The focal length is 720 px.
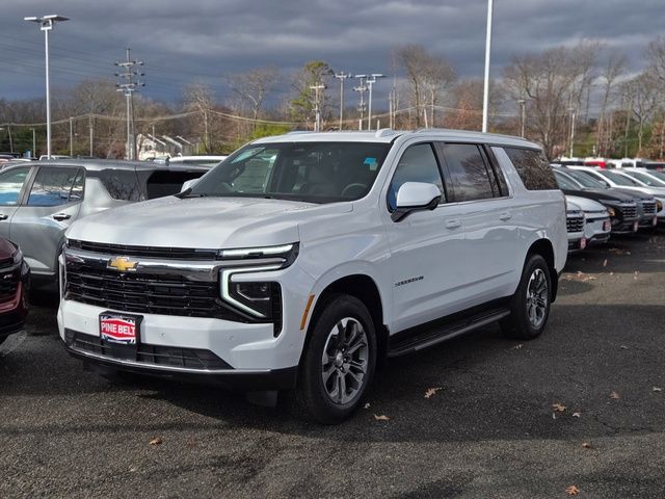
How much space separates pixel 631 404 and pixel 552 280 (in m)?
2.50

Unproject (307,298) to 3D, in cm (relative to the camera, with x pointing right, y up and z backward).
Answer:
(-15, -29, -423)

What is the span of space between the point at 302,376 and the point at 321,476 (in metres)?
0.67

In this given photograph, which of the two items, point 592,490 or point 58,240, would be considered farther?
point 58,240

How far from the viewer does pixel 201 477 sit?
3.91m

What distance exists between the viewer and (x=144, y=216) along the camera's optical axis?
4.64 m

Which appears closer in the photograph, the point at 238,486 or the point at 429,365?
the point at 238,486

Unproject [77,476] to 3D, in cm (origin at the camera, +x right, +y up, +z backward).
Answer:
(-138, -123, -389)

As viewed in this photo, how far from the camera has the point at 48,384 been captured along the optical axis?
5496mm

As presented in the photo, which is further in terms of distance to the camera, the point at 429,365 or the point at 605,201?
the point at 605,201

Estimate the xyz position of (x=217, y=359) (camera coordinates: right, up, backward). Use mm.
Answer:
(-661, -631, -4137)

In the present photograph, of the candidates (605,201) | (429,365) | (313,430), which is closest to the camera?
(313,430)

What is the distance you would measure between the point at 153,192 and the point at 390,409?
13.2 ft

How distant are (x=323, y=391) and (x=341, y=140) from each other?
6.99 feet

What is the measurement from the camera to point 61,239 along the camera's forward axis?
7.39 meters

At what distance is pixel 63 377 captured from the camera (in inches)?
223

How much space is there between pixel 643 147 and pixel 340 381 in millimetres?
80487

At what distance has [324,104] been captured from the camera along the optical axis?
59.2 meters

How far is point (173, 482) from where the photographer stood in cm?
384

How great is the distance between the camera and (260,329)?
4109 mm

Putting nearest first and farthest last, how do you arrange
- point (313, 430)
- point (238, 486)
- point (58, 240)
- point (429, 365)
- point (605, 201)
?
point (238, 486)
point (313, 430)
point (429, 365)
point (58, 240)
point (605, 201)

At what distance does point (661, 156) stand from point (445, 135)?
6927 centimetres

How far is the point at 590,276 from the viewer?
1184 centimetres
